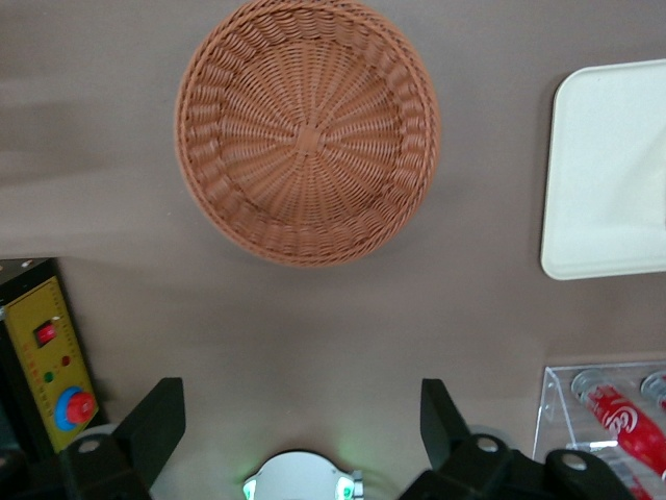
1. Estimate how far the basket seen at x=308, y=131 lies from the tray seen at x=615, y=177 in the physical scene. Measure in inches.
15.4
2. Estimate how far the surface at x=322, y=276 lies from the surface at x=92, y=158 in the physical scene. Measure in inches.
13.1
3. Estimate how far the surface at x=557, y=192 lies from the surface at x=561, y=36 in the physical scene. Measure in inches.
7.1
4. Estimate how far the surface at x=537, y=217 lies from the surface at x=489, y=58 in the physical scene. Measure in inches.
8.2
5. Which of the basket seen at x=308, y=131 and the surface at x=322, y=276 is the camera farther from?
surface at x=322, y=276
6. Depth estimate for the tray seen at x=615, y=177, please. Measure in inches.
20.0
